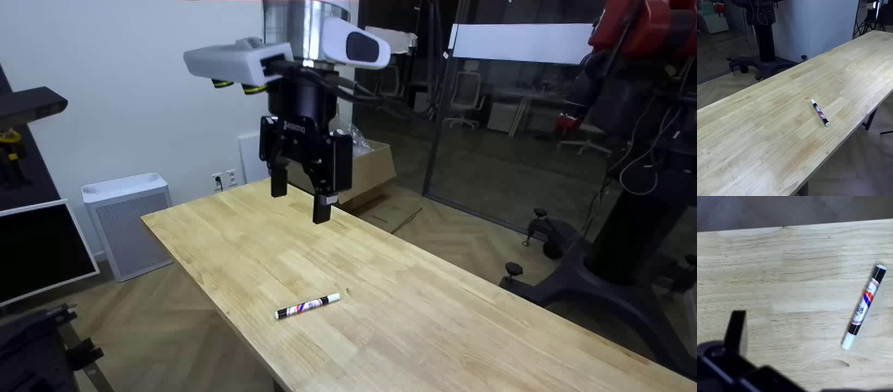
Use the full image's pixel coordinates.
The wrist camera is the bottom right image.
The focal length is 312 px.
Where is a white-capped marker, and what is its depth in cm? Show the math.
Location: (864, 304)
Edge pixels: (844, 349), (882, 265)
Apparent span = √((882 − 844)² + (349 − 265)²) = 92 px
Real span ≈ 14.8 cm
Distance = focal length × real span ÷ apparent span = 312 × 14.8 ÷ 92 = 50.2 cm
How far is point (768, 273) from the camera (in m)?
0.495
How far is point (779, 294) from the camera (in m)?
0.503
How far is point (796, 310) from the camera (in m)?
0.508
